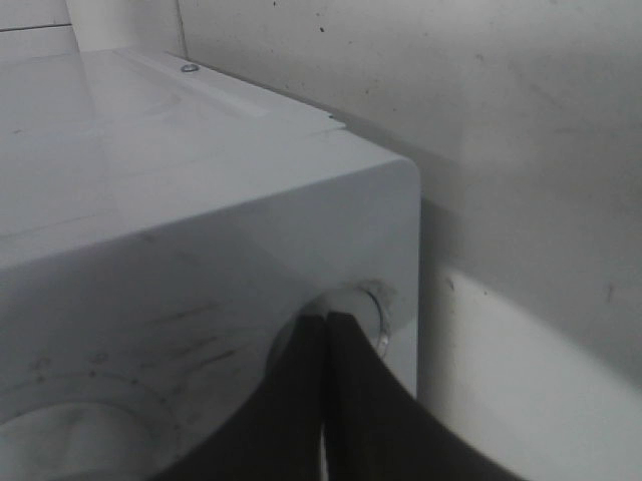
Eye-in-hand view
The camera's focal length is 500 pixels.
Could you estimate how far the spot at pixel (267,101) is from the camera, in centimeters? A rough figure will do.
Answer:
18 cm
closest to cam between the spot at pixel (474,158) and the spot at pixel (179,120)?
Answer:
The spot at pixel (474,158)
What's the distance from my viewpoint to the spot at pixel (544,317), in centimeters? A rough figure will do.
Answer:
12 cm
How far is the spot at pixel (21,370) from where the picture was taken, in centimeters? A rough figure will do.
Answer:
9 cm
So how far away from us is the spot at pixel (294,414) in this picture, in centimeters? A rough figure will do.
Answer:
8 cm
